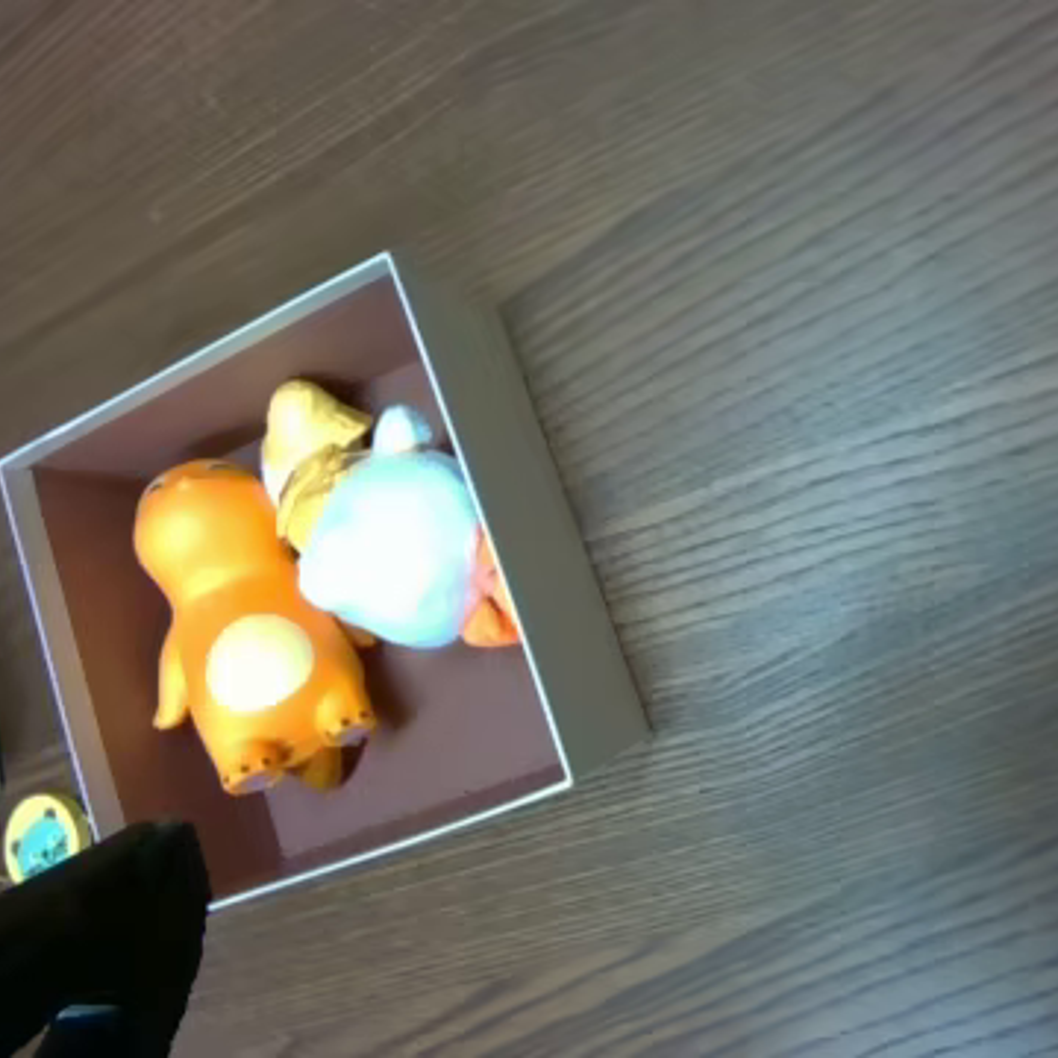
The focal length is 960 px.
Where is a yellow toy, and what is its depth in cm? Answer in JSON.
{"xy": [257, 677], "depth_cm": 36.9}
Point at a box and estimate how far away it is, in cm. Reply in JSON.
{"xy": [506, 721], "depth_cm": 40.7}
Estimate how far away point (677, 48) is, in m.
0.399
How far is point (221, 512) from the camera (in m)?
0.391
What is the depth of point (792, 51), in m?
0.385
